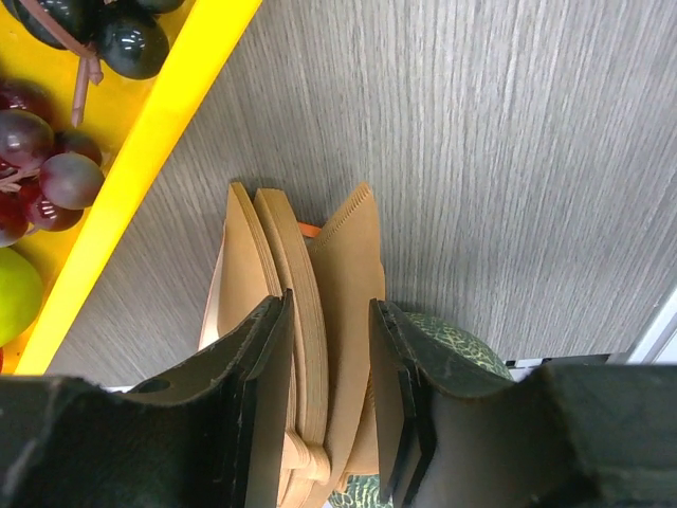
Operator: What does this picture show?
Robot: A dark two-fingered gripper is over a stack of tan, paper-like pieces with crimped edges on a grey wood-grain surface, near a yellow container of fruit.
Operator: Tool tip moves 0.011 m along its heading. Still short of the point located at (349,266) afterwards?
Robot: yes
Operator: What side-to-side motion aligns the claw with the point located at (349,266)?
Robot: right 0.008 m
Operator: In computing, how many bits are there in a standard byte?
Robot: Eight bits
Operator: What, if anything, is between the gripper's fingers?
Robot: Tan, paper-like pieces with crimped edges are between the fingers, though it isn't clear whether they are being gripped.
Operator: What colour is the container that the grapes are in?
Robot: The container is yellow.
